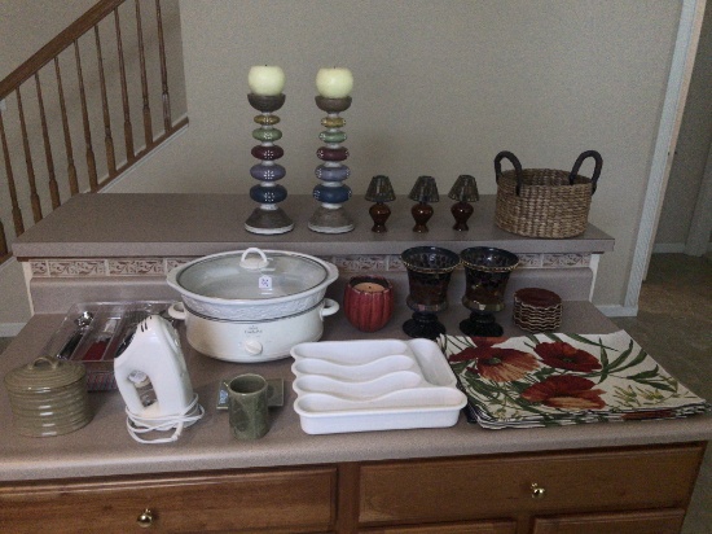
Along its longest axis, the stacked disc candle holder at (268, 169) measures 0.3 m.
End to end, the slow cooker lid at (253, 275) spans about 0.3 m.
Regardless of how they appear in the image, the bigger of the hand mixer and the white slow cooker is the white slow cooker.
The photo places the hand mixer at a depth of 1.6 m.
